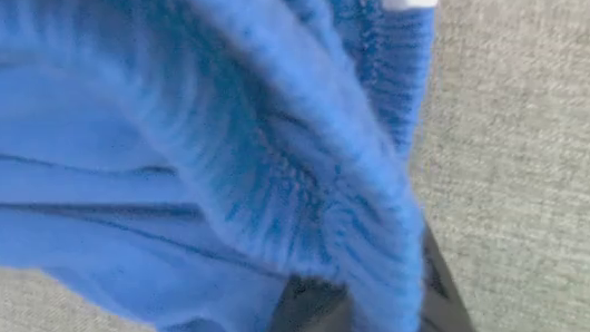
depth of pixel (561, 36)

10.1 centimeters

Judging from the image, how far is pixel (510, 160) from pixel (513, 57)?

2.1 centimeters

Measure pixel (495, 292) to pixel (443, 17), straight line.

5.7 centimeters

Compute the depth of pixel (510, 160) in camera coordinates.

10.7 centimeters

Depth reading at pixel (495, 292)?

11.1 centimeters

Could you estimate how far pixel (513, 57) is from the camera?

10.5 centimeters

